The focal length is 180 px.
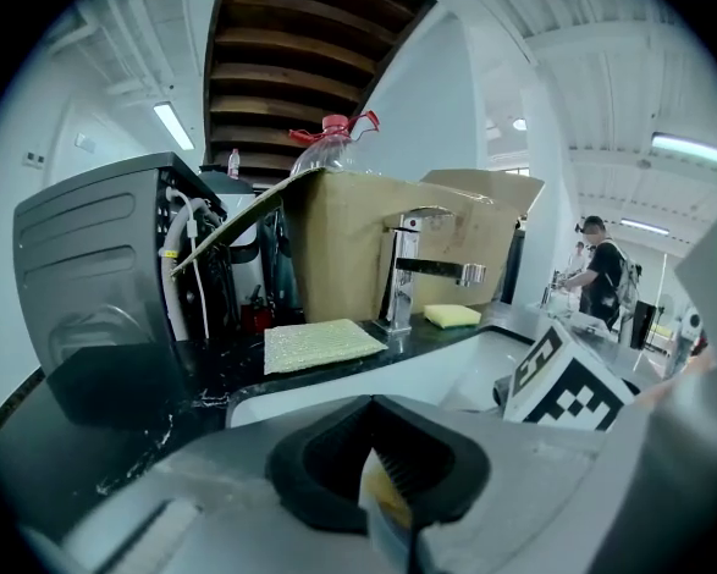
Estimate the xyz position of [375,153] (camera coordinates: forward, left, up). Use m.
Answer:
(1.285, -0.126, 1.056)

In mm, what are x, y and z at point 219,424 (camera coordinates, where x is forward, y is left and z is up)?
(91, 99, -94)

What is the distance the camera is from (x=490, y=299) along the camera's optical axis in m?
0.508

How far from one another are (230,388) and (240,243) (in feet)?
3.506

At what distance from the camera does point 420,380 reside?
9.52 inches

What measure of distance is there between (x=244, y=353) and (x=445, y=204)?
37.5 centimetres

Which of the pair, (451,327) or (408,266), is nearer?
(408,266)

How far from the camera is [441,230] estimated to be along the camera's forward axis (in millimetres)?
314

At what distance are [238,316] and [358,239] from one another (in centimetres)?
77.1

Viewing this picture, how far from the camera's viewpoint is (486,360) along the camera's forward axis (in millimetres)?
298

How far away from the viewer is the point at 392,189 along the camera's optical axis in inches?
10.01

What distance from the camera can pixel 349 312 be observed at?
11.93 inches

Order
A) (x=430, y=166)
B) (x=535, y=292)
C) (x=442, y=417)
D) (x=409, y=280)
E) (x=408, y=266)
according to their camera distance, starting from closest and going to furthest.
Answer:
(x=442, y=417) → (x=408, y=266) → (x=409, y=280) → (x=430, y=166) → (x=535, y=292)

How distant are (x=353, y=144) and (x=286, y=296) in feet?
3.302

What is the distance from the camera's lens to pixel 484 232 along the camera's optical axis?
363 mm

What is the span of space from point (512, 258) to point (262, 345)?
1.666 metres

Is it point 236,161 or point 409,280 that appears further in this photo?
point 236,161

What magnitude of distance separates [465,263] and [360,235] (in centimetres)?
26.2

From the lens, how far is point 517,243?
3.736 ft

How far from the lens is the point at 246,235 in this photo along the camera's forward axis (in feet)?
3.194

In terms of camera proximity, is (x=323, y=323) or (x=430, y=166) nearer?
(x=323, y=323)

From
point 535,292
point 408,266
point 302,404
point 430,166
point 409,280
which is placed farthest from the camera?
point 535,292

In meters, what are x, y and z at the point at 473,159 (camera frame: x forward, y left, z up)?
(0.650, -0.499, 0.576)
